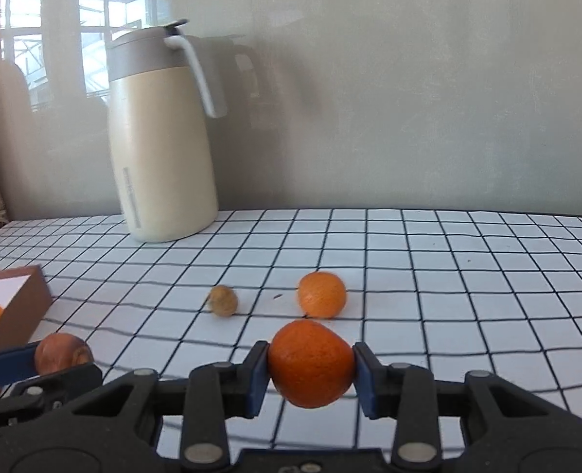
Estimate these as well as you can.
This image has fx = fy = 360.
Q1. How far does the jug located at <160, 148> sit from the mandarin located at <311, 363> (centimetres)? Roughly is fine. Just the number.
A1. 36

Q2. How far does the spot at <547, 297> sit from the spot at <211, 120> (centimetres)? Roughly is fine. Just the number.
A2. 48

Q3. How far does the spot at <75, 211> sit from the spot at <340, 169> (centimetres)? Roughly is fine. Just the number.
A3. 52

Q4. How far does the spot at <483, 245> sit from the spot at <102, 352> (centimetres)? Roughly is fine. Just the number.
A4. 40

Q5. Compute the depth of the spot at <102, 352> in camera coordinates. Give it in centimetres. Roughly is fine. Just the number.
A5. 26

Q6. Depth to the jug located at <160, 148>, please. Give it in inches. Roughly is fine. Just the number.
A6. 16

